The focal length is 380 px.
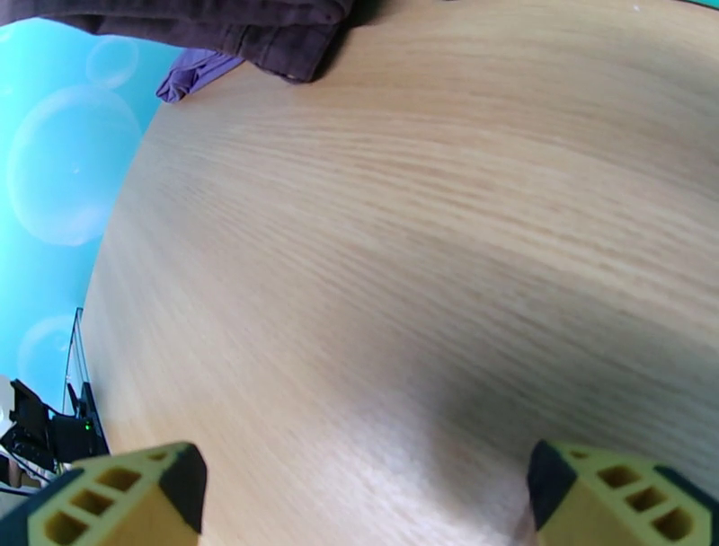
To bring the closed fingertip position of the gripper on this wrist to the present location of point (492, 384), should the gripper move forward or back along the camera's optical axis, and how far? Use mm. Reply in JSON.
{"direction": "forward", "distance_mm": 22}

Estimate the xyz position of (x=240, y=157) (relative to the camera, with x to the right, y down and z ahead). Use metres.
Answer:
(-0.089, -0.086, 0.240)

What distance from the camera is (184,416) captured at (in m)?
0.215

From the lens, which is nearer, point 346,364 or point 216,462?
point 346,364

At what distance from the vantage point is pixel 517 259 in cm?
11.6

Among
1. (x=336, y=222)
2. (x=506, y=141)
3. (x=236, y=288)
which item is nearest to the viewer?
(x=506, y=141)

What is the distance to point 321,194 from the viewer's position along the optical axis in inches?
7.04

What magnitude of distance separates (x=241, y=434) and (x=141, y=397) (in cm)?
15.8

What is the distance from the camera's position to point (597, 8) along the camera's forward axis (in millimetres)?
108

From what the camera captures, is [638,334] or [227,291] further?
[227,291]

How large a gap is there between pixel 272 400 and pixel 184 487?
9.2cm

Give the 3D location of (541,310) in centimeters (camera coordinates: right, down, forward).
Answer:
(5.3, 0.9, 10.8)

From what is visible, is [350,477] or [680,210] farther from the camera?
[350,477]

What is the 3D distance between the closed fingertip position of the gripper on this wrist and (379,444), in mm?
42

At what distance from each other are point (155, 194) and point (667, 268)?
0.419m

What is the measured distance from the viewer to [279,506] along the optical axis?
15.1 cm

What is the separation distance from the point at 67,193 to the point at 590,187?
0.706 meters

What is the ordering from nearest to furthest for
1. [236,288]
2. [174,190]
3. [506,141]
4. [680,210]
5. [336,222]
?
[680,210] → [506,141] → [336,222] → [236,288] → [174,190]

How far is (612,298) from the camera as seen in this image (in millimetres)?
95

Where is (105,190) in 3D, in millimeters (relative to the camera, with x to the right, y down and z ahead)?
(-462, -161, 522)

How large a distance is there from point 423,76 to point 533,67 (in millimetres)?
55

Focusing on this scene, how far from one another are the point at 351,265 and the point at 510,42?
125mm

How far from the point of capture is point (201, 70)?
324 mm

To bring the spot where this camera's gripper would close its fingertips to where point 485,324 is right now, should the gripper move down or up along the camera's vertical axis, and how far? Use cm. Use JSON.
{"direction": "up", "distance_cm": 3.5}

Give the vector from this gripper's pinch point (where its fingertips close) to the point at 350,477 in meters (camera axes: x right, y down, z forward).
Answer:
(-0.010, 0.027, 0.044)

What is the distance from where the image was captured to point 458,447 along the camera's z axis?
0.370 feet

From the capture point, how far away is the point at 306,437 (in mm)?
151
